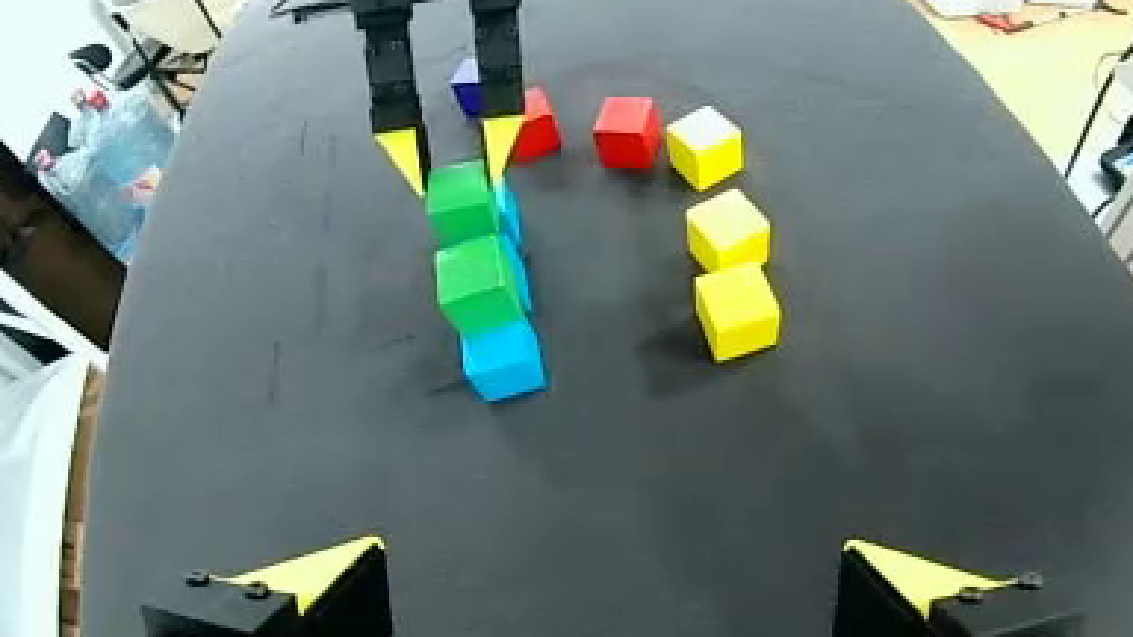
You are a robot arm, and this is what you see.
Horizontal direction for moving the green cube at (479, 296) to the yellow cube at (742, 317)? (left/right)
right

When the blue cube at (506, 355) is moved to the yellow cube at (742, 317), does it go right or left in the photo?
right

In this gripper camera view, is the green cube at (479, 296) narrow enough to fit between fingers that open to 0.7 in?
No

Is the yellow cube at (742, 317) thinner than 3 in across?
Yes

